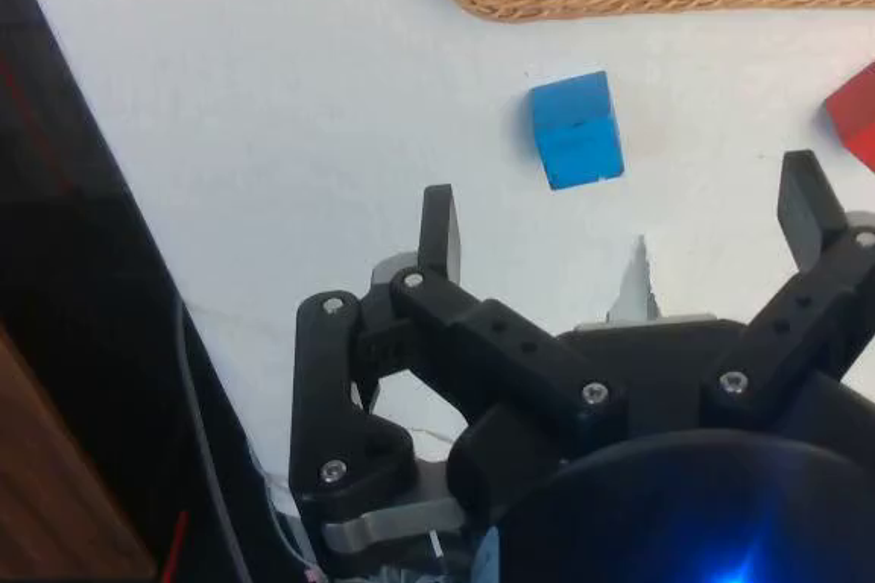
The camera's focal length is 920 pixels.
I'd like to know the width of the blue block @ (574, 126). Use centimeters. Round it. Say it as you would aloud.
Five centimetres
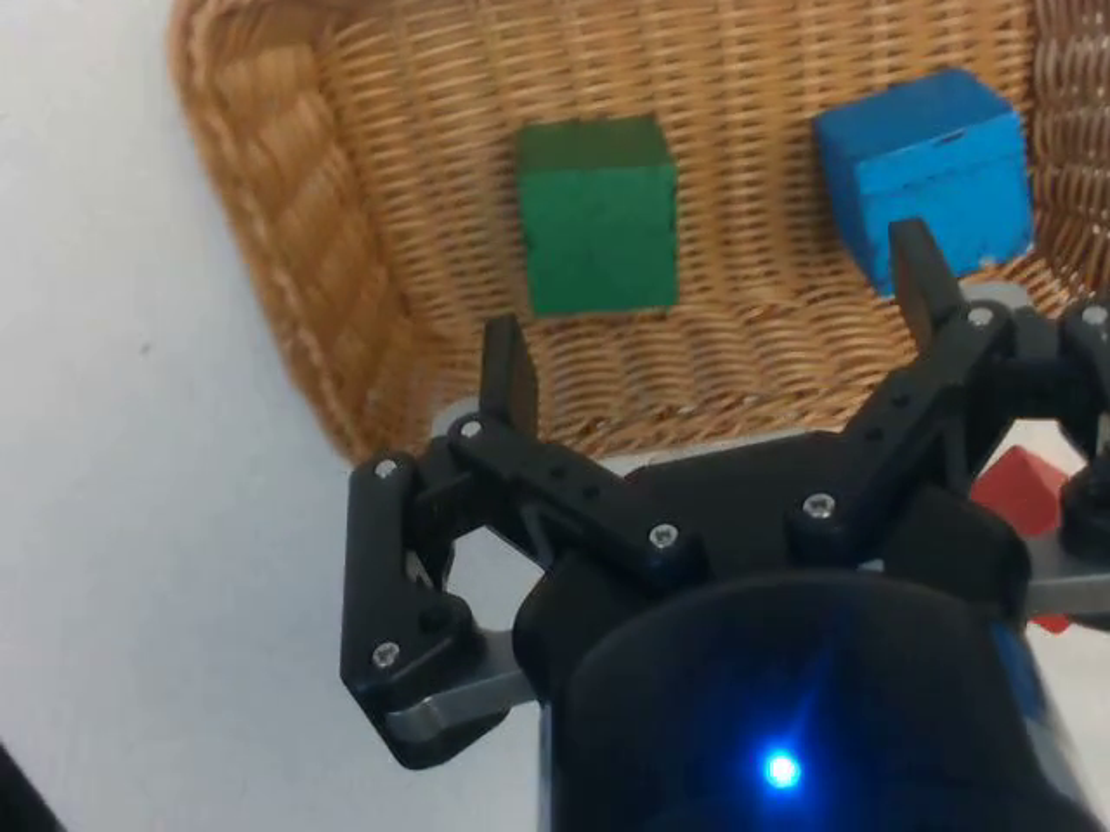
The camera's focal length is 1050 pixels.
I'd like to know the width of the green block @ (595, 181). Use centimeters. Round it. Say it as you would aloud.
Five centimetres
